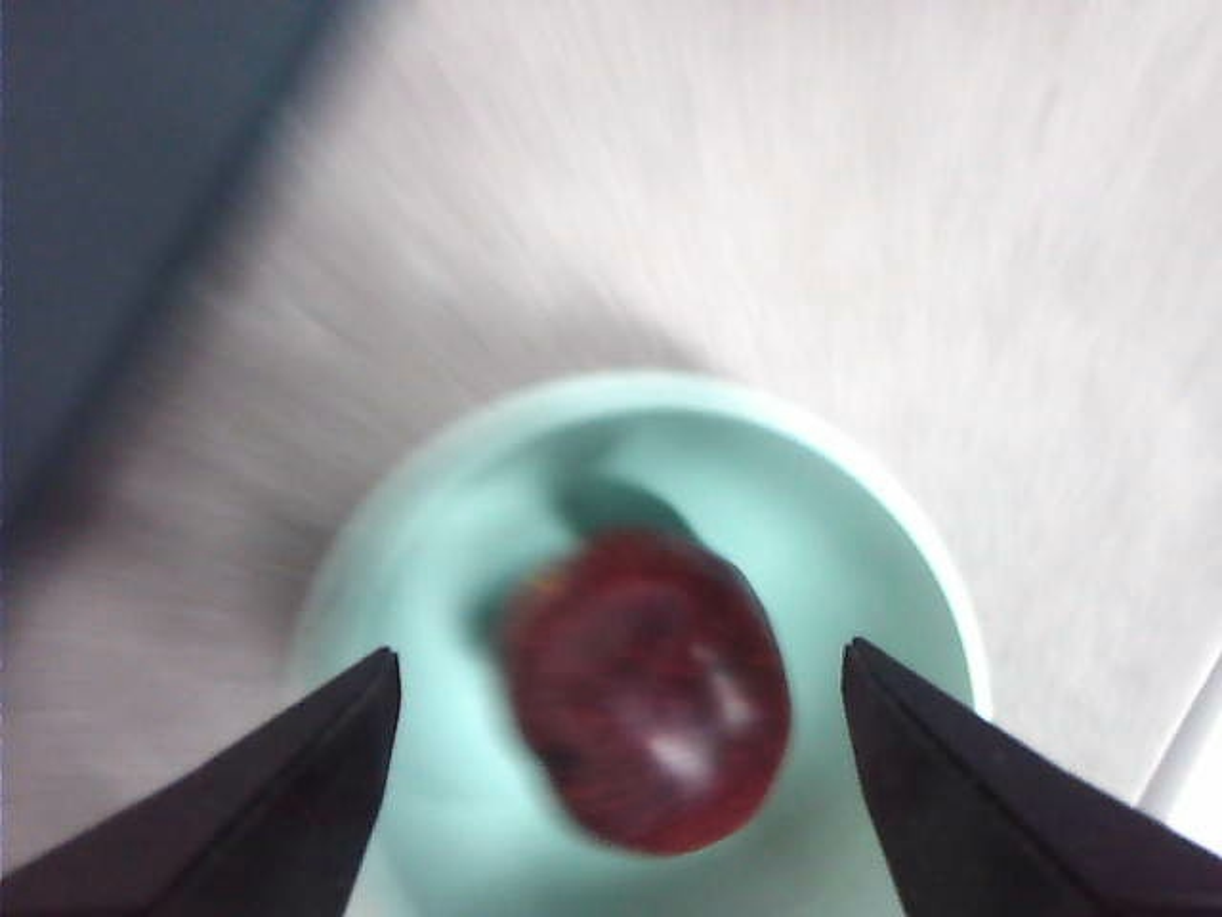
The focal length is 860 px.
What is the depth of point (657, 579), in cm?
15.6
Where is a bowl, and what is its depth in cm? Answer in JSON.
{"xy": [869, 518], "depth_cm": 15.9}
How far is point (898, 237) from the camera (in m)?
0.209
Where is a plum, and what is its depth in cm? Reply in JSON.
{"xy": [648, 690], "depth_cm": 14.6}
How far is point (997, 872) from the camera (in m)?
0.081
